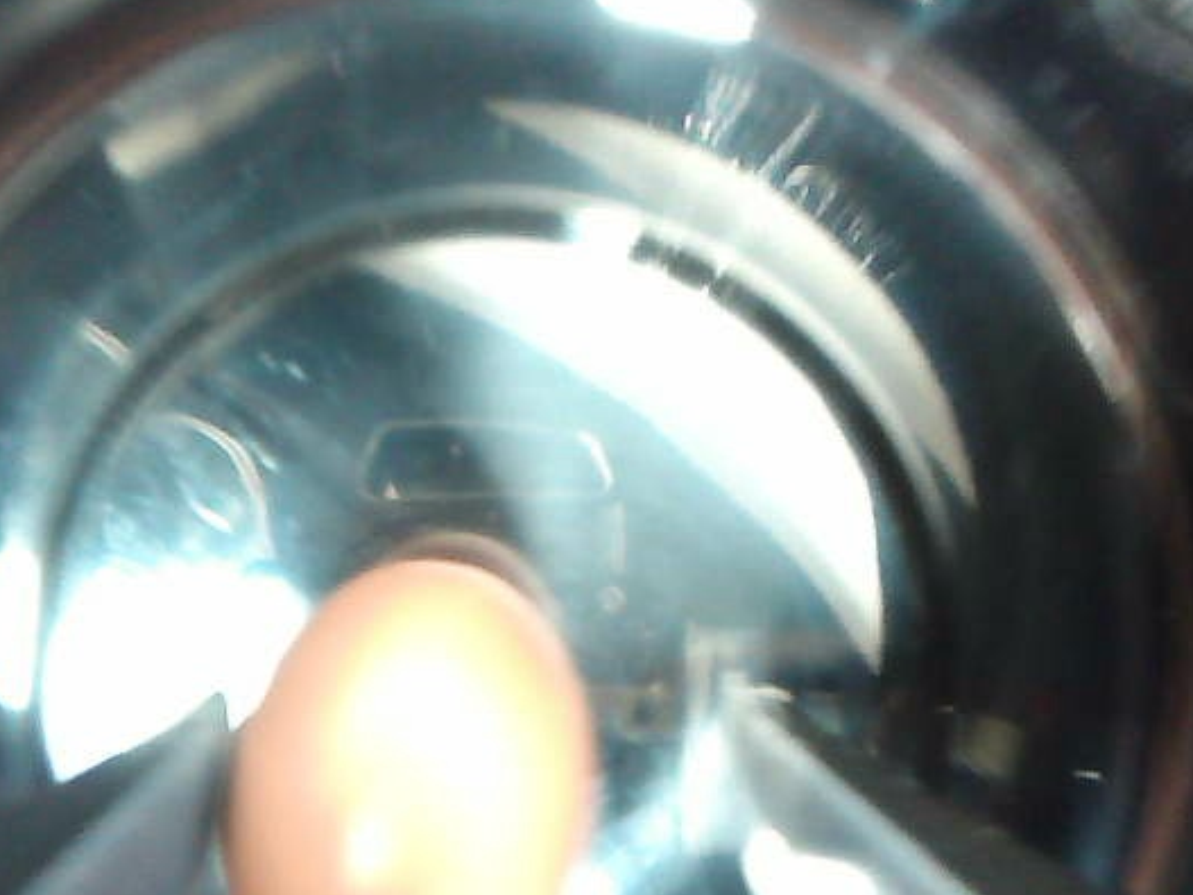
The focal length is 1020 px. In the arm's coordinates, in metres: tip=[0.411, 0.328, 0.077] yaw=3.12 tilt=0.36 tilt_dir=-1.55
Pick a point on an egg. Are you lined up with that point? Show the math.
Egg: pixel (410, 800)
Spot straight below the gripper: (499, 708)
Error right in the image ≈ -0.008 m
Error up in the image ≈ -0.002 m
Image right, in the arm's axes = (cos(yaw), sin(yaw)) = (cos(3.12), sin(3.12)) = (-1.000, 0.022)
Image up, in the arm's axes = (-sin(yaw), cos(yaw)) = (-0.022, -1.000)
Move = error right · image right + error up · image up = -0.008 · (-1.000, 0.022) + (-0.002) · (-0.022, -1.000) = (0.008, 0.002) m
Goal = tip + move = (0.411, 0.328) + (0.008, 0.002) = (0.419, 0.330) m
Length of the move = √(0.008² + 0.002²) = 0.008 m
Lined up (within 0.02 m)? 0.008 < 0.02, so yes
